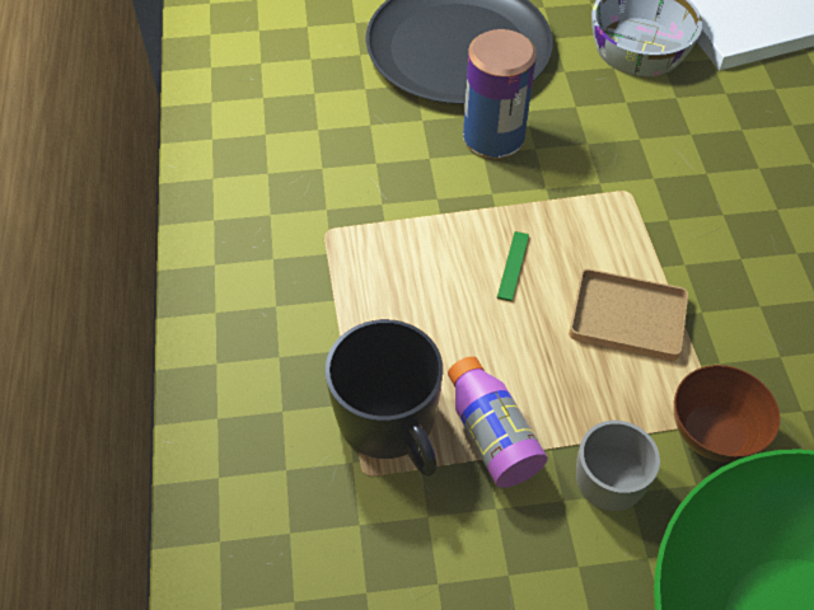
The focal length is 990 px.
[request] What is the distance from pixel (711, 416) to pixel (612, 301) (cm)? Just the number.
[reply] 14.3
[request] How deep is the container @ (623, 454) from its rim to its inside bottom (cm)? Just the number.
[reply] 3.7
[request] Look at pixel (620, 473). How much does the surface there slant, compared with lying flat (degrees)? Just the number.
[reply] 0
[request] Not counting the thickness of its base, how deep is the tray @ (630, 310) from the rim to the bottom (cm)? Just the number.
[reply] 1.0
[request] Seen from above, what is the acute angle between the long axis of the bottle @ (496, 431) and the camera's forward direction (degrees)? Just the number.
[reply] 25
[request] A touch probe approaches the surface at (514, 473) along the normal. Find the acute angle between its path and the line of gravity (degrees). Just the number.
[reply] 90
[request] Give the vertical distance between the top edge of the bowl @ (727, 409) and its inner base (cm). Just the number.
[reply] 3.8
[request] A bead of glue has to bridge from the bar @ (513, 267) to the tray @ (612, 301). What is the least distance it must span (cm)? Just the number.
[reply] 5.7
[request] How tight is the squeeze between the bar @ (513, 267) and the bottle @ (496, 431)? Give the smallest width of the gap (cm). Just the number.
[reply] 8.9
